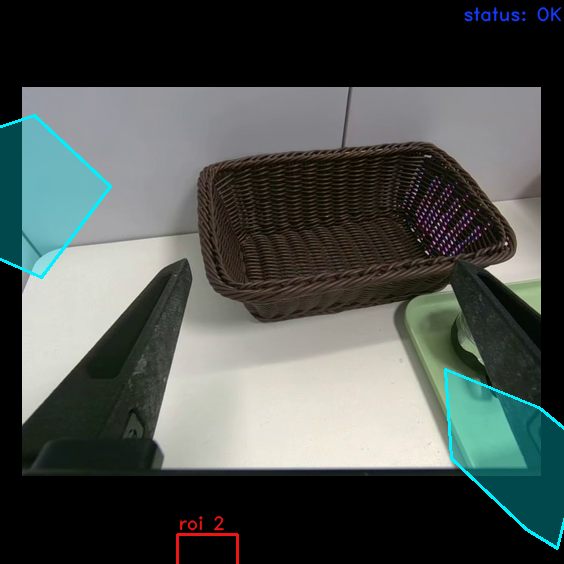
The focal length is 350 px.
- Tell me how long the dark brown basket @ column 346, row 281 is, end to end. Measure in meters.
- About 0.299 m
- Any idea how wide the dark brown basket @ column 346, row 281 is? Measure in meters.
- About 0.192 m
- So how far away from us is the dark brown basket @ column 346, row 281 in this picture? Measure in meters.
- About 0.295 m
